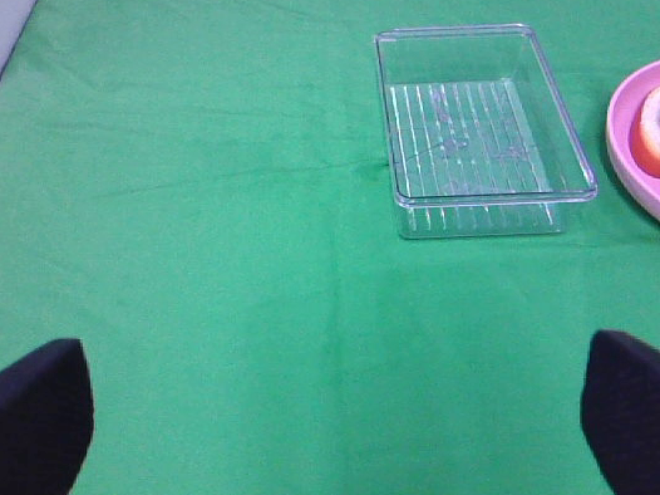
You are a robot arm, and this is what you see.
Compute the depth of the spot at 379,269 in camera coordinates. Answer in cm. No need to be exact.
43
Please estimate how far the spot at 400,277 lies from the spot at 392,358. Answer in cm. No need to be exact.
6
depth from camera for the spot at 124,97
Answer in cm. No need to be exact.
54
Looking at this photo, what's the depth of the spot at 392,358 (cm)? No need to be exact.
39
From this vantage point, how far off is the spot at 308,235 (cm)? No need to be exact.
45
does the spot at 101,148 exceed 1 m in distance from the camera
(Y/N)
N.
